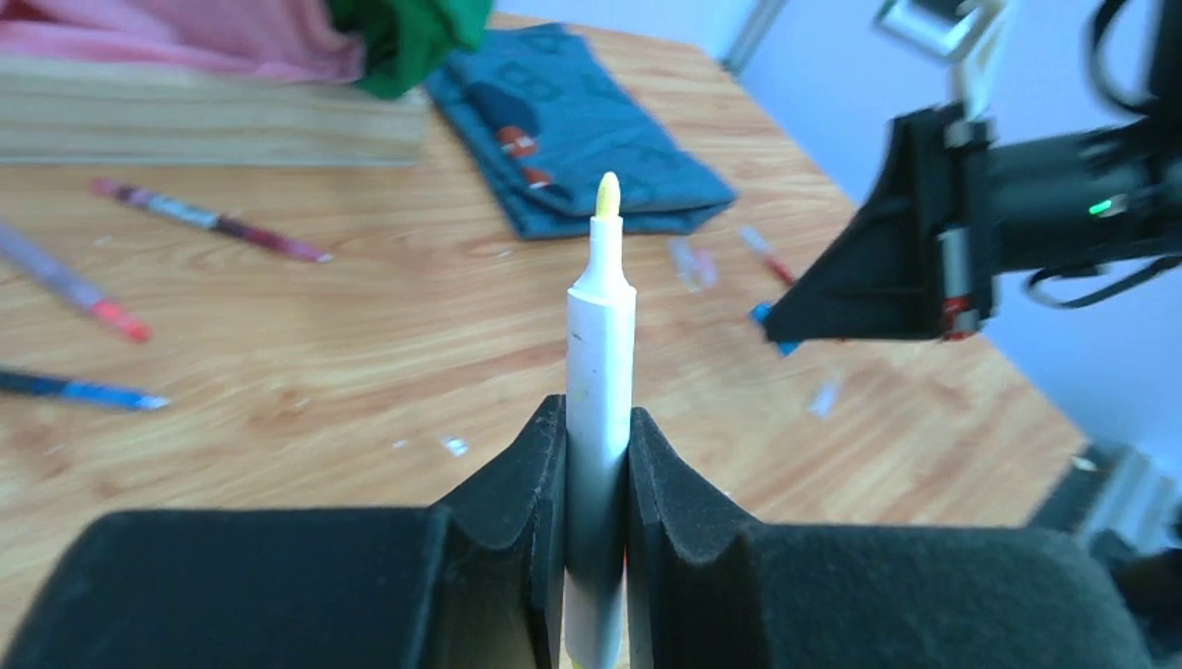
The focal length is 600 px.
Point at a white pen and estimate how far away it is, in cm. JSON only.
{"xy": [601, 296], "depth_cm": 10.4}
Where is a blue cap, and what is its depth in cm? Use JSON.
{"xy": [789, 347], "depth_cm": 31.9}
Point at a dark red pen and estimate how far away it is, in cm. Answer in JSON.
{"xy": [124, 194], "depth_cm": 31.7}
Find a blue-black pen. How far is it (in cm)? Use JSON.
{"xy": [18, 382], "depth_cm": 24.2}
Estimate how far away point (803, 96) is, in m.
0.874
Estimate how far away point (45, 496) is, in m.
0.228
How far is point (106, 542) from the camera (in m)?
0.033
